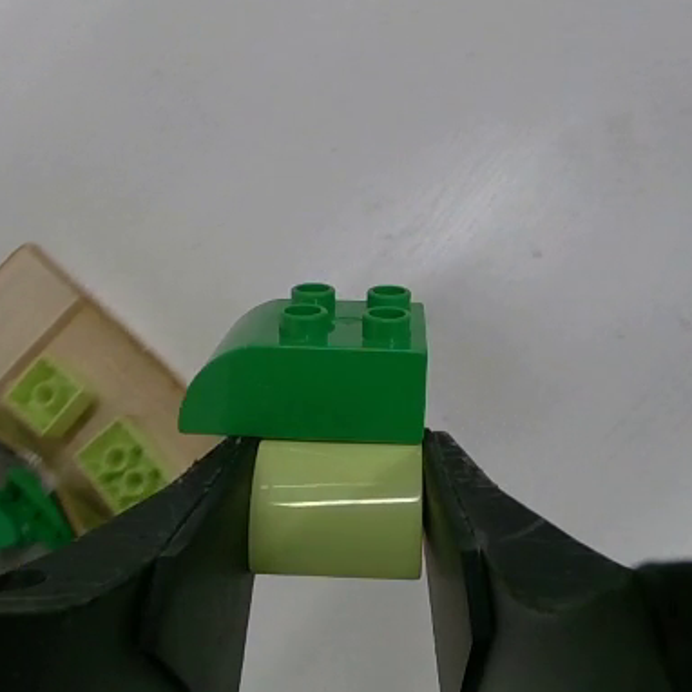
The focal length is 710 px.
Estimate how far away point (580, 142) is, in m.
0.40
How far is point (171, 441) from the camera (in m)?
0.39
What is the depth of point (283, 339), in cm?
13.7
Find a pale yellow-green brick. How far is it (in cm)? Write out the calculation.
Pixel: (334, 506)
Opposite edges: (334, 575), (339, 444)
Apparent size = √((339 - 334)² + (575 - 444)²) = 131 px
Real size ≈ 2.4 cm
Distance from the camera = focal length × real size / apparent size = 710 × 2.4 / 131 = 13.0 cm
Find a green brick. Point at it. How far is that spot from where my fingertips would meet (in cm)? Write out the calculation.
Where the fingertips would meet: at (337, 444), depth ≈ 14.9 cm
Green brick: at (314, 366), depth ≈ 13.2 cm
Ahead = object depth - fingertip depth = 13.2 - 14.9 = -1.7 cm
Right of the fingertips ≈ -0.4 cm
Down from the fingertips ≈ -1.6 cm
Distance = √(ahead² + right² + down²) = √((-1.7)² + (-0.4)² + (-1.6)²) = 2.4 cm
